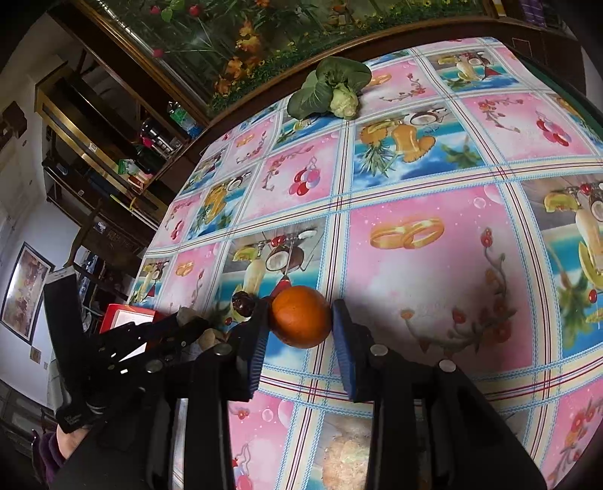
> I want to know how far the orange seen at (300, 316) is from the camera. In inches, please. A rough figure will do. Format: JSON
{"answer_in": 4}
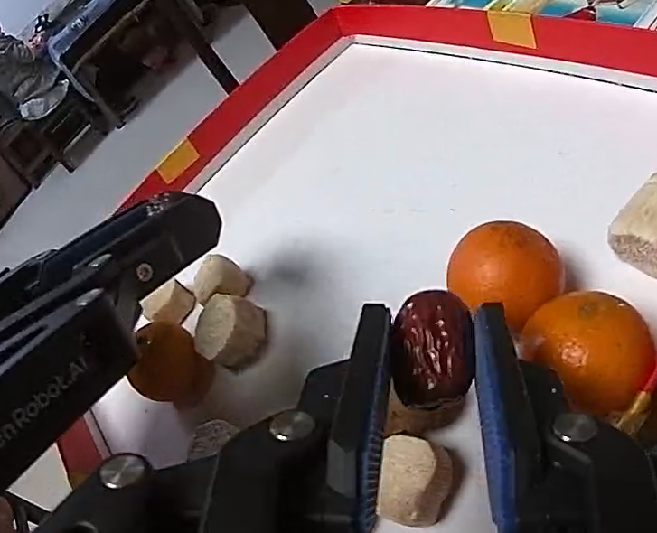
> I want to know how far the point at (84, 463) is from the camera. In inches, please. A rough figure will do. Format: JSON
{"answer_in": 8}
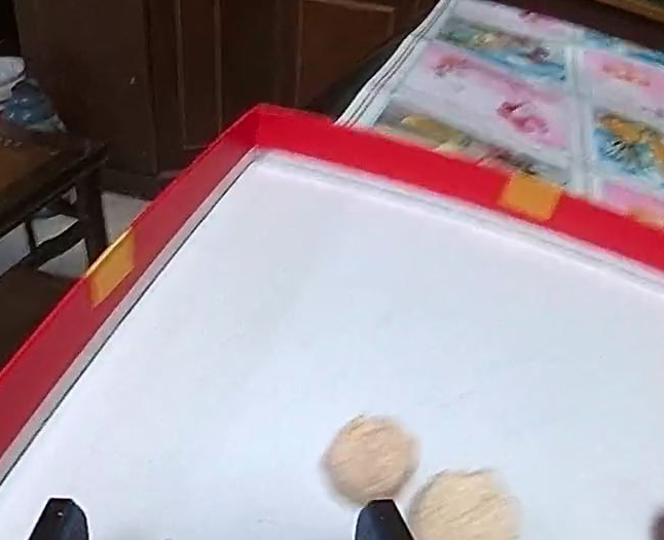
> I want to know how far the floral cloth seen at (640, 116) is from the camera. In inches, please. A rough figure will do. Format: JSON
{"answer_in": 19}
